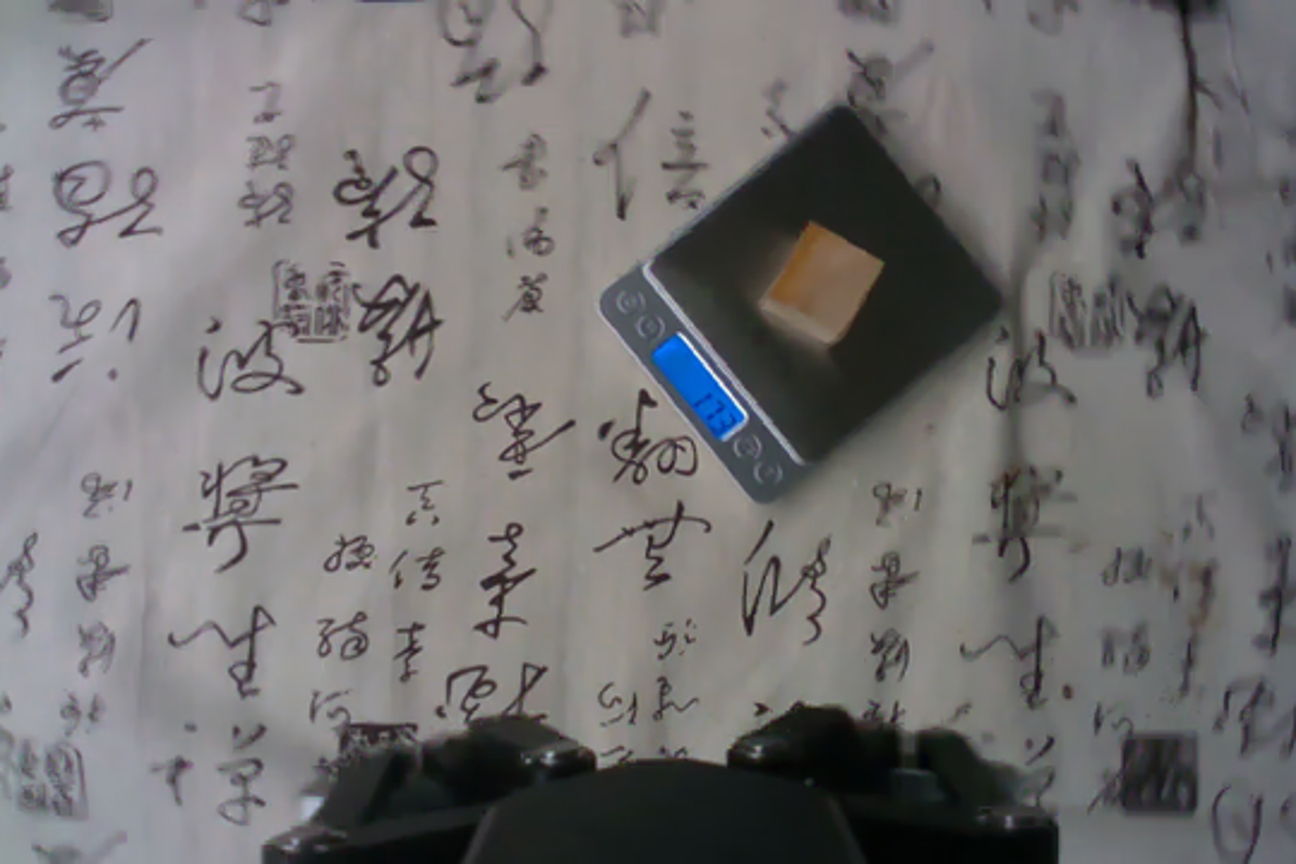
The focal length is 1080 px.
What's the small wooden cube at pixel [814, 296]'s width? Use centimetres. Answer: Close to 3 centimetres.
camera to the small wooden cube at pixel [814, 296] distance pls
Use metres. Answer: It's about 0.39 metres away.
